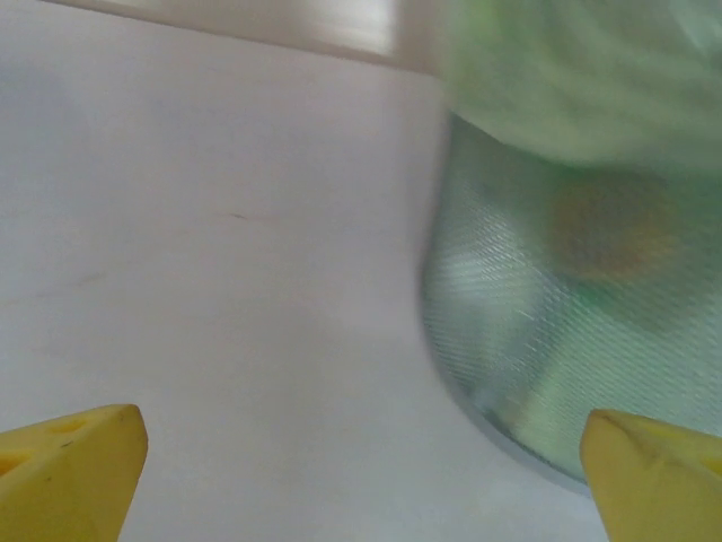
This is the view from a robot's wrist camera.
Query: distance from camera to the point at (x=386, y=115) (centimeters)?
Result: 38.4 centimeters
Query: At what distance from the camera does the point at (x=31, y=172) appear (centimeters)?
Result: 32.2 centimeters
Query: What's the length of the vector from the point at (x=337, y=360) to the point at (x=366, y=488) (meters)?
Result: 0.066 meters
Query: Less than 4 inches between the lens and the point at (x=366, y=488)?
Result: No
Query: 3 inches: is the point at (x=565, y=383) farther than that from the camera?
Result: Yes
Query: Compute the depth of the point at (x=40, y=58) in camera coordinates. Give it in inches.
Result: 16.4 inches
